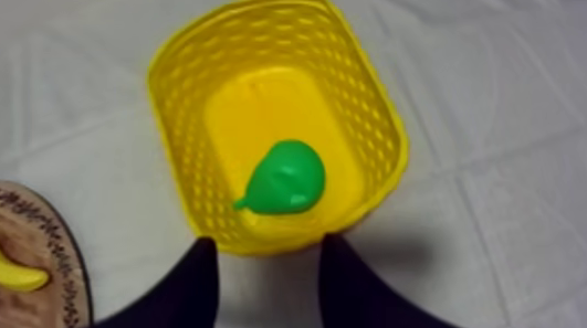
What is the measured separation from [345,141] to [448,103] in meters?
0.119

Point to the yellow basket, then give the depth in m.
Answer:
(179, 54), 0.365 m

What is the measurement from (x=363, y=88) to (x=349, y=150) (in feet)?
0.239

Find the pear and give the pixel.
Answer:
(284, 177)

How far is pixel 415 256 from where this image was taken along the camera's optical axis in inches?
15.13

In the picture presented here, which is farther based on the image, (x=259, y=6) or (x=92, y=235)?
(x=92, y=235)

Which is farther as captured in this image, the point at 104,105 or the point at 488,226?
the point at 104,105

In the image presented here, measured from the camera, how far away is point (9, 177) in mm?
433

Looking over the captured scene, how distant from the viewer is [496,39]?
17.55 inches

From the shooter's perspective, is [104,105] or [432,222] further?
[104,105]

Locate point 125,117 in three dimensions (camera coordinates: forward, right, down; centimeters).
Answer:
(44.4, -18.4, -5.0)

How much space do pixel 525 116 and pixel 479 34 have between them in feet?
0.359

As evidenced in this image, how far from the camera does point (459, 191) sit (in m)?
0.400

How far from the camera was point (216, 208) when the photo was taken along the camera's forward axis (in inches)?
14.16

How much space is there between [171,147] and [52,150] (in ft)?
0.689

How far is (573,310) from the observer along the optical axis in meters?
0.353

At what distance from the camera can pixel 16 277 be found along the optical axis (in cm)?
36.7

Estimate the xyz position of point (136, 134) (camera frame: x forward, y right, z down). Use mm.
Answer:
(438, -168, -31)

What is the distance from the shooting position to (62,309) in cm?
37.9
